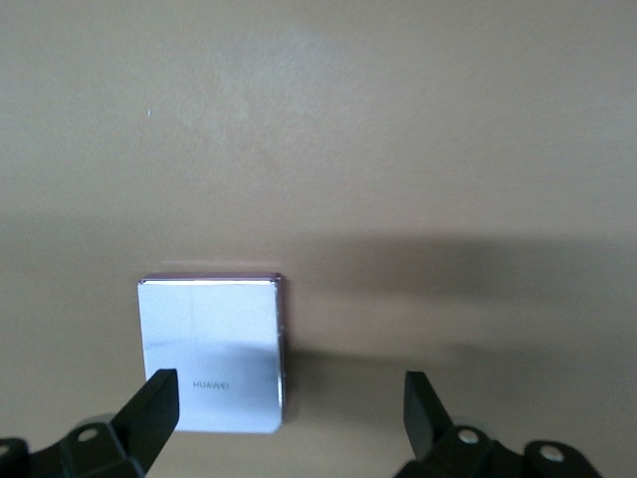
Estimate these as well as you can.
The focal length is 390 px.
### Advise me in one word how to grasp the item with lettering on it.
Gently

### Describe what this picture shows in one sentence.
A shiny, silvery, box-like item marked HUAWEI sits on a plain beige surface, with two black gripper fingers at the bottom of the view.

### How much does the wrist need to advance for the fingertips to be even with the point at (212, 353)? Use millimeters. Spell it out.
Thirty-seven millimetres.

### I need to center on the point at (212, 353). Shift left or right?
Left.

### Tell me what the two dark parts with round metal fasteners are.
They are the fingers of a gripper.

